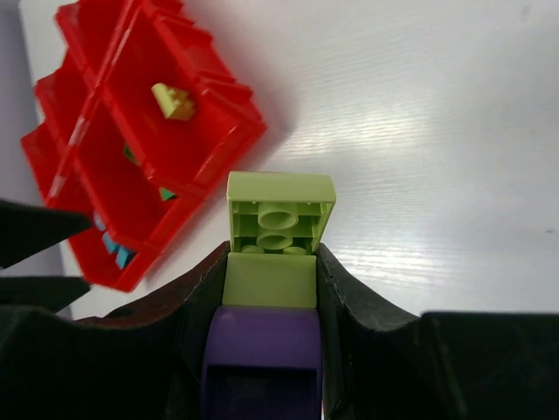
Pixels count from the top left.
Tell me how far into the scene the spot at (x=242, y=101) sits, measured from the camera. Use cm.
34.8 centimetres.

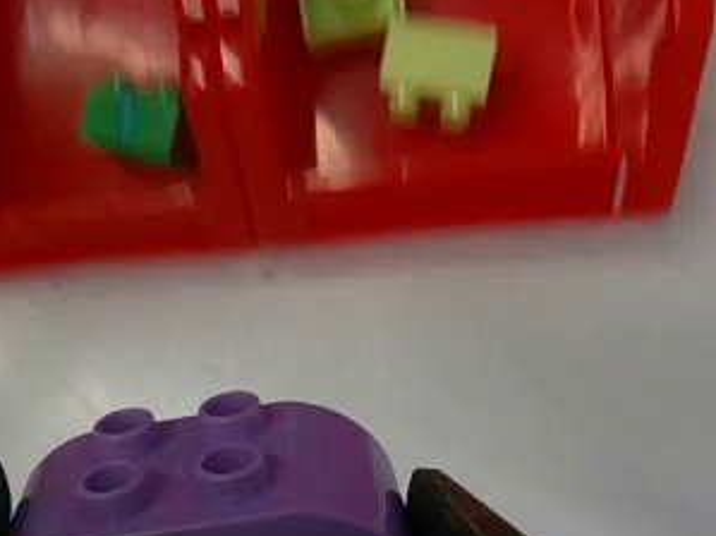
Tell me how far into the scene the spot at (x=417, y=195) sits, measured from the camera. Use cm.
27.9 centimetres.

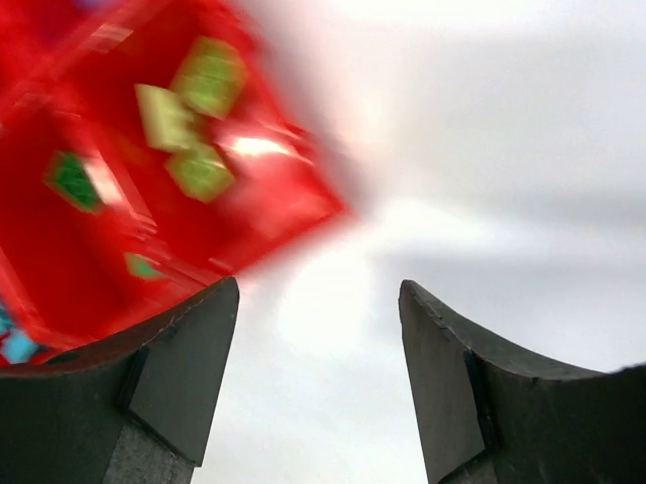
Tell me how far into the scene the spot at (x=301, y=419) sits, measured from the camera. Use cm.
34.3 centimetres.

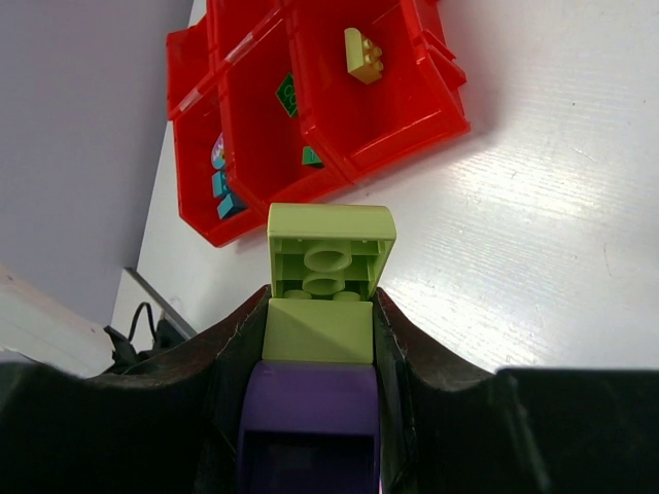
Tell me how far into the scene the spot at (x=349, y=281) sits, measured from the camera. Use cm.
12.9 centimetres.

